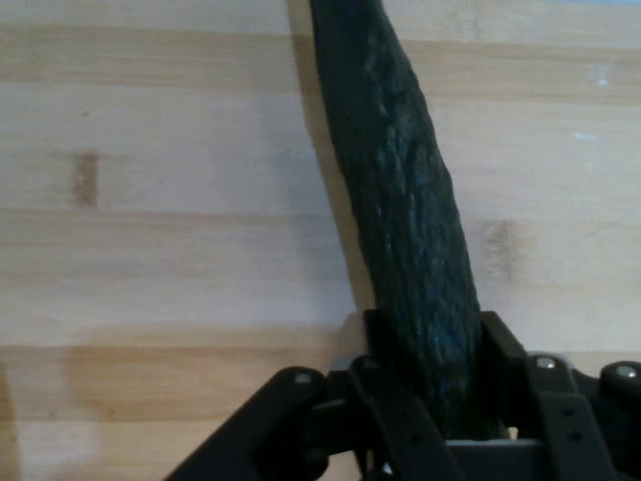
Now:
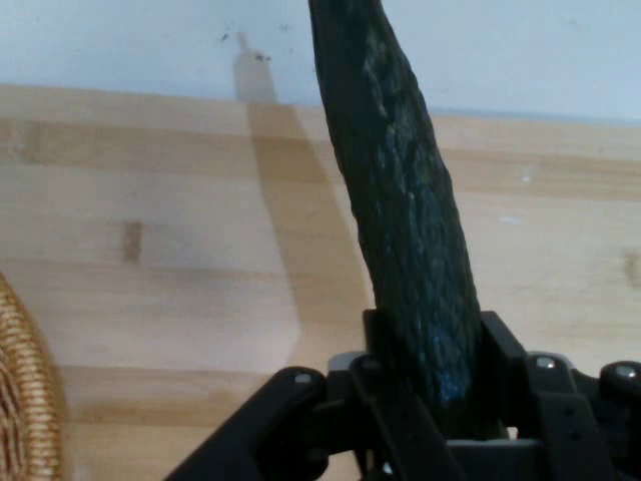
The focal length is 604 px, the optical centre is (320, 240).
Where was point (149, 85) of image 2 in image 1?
out of view
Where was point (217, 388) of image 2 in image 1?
[208, 369]
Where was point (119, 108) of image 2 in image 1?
[61, 1]
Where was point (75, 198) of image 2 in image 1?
[7, 123]
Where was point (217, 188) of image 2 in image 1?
[197, 105]
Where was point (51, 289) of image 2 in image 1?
out of view
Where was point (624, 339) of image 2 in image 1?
out of view
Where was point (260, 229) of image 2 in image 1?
[257, 159]
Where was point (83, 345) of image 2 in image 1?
[27, 318]
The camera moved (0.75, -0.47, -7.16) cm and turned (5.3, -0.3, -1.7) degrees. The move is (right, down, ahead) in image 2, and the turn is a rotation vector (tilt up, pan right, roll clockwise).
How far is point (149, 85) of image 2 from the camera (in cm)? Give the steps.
In image 1: out of view, so can't triangulate
Estimated depth ≈ 34.0 cm
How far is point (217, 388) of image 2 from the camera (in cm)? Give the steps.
In image 1: (208, 369)
Lens distortion: small
Corrected for the turn = (208, 369) rotated by (-5.3, 0.3, 1.7) degrees = (204, 425)
Shift in y = 425 - 388 = 37 px
Pixels from centre = 425 - 240 = 185 px
Depth = (focal length * move down - pixels from centre * move ahead) / shift = (604 * (-0.47) - 185 * (-7.16)) / 37 = (-283.88 - (-1324.6)) / 37 = 1040.72 / 37 = 28.1 cm
